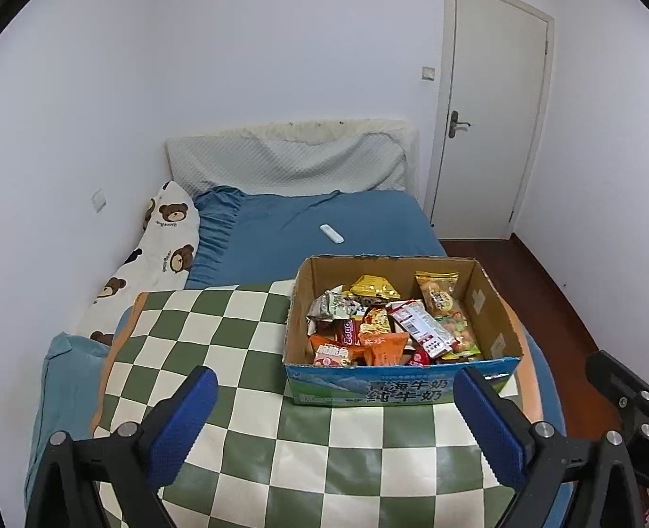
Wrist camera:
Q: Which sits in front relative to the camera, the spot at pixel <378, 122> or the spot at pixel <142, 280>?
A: The spot at pixel <142, 280>
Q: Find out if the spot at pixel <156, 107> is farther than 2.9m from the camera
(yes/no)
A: No
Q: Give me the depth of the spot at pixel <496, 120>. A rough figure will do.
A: About 1.6m
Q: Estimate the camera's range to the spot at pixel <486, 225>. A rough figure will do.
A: About 2.2m
